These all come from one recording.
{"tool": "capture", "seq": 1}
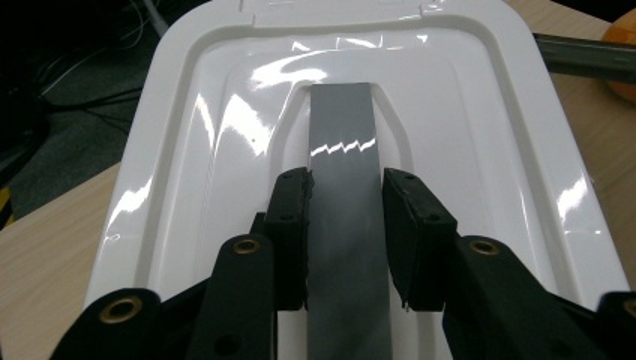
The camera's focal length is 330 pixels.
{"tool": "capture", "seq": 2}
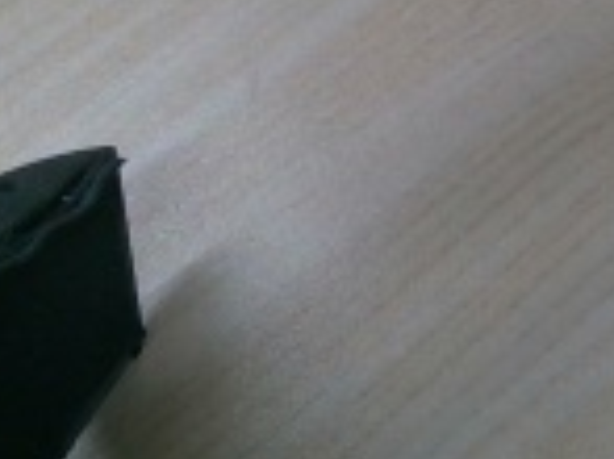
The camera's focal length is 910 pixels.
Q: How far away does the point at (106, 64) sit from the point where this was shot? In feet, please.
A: 0.4
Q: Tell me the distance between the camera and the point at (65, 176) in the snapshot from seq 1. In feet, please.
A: 4.1
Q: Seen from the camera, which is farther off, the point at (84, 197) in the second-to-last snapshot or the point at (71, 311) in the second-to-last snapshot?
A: point at (84, 197) in the second-to-last snapshot
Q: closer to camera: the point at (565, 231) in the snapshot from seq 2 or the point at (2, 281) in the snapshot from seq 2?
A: point at (2, 281) in the snapshot from seq 2
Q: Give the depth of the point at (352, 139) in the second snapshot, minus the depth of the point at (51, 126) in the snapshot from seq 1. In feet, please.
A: -4.2
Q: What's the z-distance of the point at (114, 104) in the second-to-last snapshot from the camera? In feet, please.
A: 4.7
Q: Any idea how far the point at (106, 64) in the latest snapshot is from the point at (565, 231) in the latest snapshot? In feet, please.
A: 0.2
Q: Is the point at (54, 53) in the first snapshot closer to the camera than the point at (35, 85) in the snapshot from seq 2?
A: No
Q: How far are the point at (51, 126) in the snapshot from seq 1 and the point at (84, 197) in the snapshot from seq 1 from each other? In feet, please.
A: 4.5
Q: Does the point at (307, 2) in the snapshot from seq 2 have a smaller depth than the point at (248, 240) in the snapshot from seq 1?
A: No
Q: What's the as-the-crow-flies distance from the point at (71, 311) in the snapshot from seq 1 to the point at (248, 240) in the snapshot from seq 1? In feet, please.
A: 1.1
